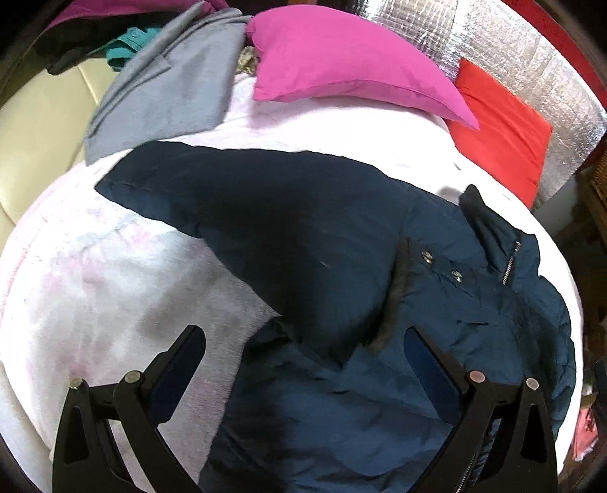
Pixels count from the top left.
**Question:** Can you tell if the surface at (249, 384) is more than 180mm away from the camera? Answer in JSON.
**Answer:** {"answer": false}

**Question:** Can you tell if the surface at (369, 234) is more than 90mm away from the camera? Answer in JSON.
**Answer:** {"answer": true}

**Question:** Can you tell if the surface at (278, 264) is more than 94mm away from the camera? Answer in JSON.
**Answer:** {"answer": true}

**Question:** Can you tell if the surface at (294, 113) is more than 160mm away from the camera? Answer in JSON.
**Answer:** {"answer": true}

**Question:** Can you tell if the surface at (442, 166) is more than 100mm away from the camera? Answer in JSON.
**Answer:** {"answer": true}

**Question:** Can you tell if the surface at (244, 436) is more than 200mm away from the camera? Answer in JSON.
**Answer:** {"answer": false}

